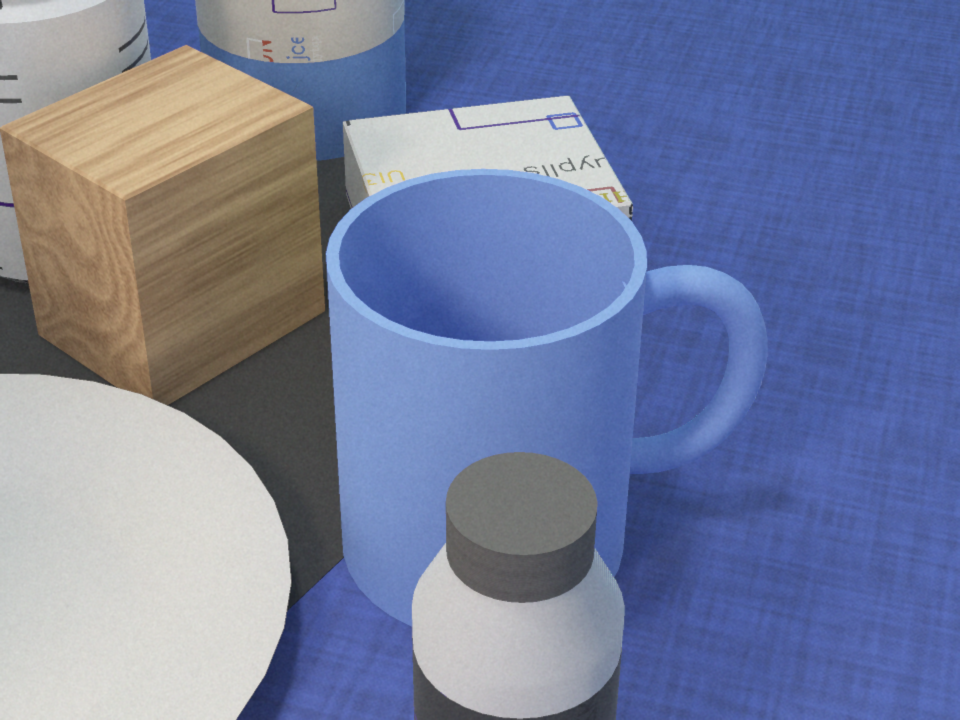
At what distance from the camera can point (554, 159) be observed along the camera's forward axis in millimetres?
561

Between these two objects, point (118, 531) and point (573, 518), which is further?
point (118, 531)

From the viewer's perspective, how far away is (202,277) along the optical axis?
49.3 centimetres

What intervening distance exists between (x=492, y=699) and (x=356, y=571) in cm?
11.3

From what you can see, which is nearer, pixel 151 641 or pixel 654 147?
pixel 151 641

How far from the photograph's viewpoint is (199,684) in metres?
0.403

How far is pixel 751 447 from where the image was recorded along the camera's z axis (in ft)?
1.621

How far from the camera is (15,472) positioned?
1.548ft

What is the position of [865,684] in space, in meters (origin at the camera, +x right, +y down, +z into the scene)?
(0.096, 0.081, 0.423)

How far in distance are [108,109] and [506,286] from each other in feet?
0.438

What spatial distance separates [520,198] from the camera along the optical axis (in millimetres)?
437

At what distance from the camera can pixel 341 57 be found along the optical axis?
1.957 ft

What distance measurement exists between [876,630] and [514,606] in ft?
0.474

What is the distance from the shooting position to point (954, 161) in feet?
2.044

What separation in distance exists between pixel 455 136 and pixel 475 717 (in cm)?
27.3

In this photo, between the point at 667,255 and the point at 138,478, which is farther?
the point at 667,255

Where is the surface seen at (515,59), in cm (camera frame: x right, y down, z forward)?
(1.4, -12.1, 68.3)
